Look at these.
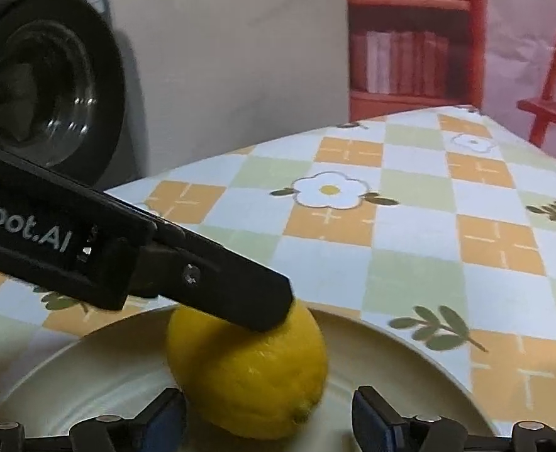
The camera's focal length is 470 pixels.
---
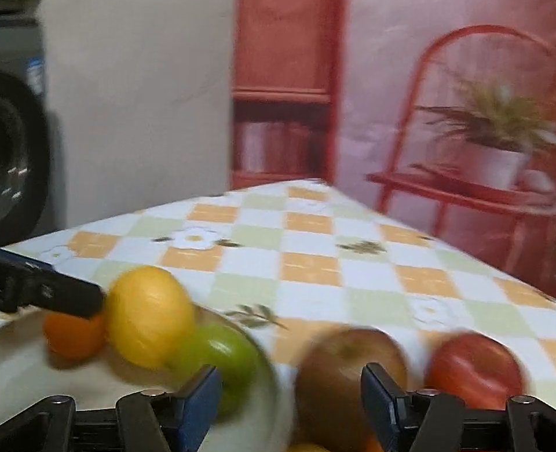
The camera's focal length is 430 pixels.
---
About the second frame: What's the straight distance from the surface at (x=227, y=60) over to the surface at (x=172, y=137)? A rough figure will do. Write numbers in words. Eleven inches
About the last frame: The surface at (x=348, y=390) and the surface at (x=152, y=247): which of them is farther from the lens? The surface at (x=152, y=247)
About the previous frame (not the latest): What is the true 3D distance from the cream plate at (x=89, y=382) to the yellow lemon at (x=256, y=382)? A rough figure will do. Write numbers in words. Four inches
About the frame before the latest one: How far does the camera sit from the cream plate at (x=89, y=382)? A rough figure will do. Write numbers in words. Seven inches
